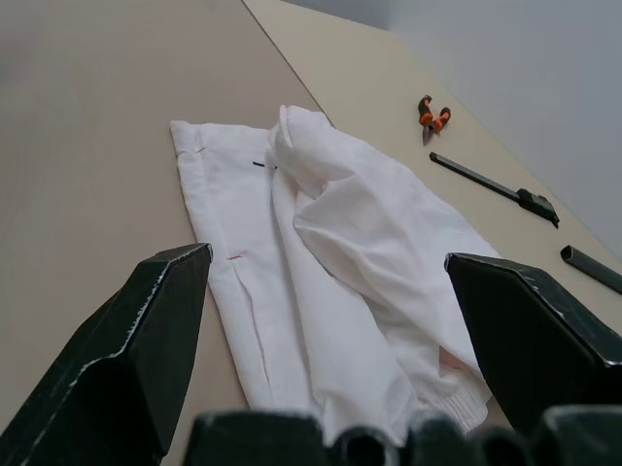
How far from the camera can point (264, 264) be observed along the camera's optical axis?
0.273 metres

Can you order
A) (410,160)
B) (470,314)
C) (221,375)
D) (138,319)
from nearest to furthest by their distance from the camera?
(138,319), (470,314), (221,375), (410,160)

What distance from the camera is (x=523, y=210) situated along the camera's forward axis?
528 mm

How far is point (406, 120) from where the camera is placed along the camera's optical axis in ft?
1.840

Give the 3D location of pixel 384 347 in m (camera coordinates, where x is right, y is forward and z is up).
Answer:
(0.049, 0.240, -0.072)

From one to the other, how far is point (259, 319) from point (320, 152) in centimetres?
13.4

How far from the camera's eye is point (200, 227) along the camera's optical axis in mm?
279

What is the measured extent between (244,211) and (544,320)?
0.258 meters

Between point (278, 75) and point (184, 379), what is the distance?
48.2 centimetres

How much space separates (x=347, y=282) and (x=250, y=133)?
7.51 inches

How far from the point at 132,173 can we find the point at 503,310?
0.937 feet

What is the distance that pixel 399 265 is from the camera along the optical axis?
259mm

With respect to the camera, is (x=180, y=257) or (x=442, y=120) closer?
(x=180, y=257)

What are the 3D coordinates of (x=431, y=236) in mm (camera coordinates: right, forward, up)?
(97, 295, -3)

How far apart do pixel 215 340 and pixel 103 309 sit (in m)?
0.174

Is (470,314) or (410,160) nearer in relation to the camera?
(470,314)

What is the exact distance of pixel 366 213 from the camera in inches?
10.88

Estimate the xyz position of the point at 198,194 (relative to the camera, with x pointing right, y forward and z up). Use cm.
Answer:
(-8.4, 30.1, 3.0)

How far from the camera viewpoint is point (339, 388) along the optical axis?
218mm

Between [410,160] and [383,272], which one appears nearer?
[383,272]

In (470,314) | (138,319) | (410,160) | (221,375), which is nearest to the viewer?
(138,319)

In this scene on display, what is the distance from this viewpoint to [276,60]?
0.543 meters

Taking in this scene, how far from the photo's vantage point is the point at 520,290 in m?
0.071
